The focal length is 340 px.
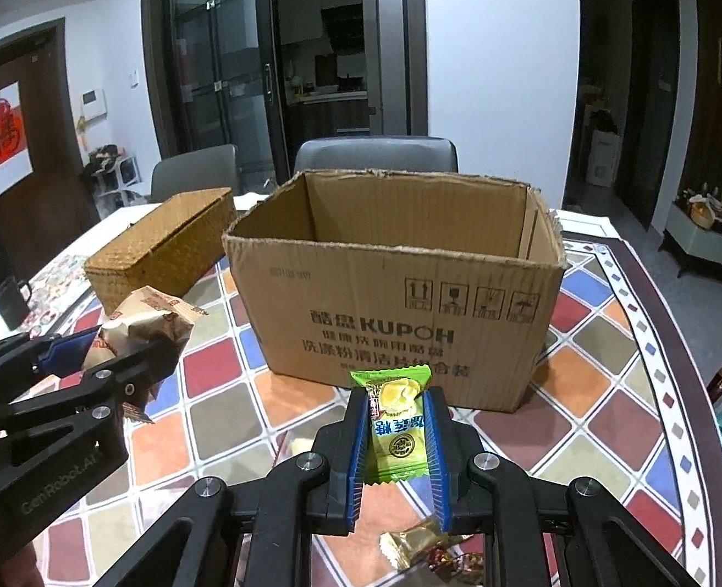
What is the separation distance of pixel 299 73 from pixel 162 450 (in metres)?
4.02

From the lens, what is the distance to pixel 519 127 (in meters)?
1.11

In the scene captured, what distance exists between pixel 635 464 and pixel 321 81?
4.04 metres

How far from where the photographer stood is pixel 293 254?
21.4 centimetres

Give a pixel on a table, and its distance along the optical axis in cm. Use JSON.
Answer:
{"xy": [639, 312], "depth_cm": 32.2}

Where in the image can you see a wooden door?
[4,138]

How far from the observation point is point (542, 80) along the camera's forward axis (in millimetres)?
961

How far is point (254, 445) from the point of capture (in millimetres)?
258

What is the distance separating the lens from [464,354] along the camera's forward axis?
0.22 metres

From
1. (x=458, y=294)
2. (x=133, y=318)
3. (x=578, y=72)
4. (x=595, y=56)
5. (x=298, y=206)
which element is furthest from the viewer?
(x=595, y=56)

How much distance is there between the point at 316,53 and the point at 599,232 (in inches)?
146.37

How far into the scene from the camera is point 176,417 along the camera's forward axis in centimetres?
28.5

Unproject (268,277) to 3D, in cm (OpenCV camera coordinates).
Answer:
(-6.6, -1.1, 23.5)

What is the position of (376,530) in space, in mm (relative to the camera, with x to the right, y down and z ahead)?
(7, 163, 193)

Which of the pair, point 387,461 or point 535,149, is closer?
point 387,461

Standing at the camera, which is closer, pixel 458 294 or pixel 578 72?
pixel 458 294

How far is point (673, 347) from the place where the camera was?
0.27 metres

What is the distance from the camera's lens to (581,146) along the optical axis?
264.6 cm

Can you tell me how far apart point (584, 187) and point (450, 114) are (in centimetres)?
237.2
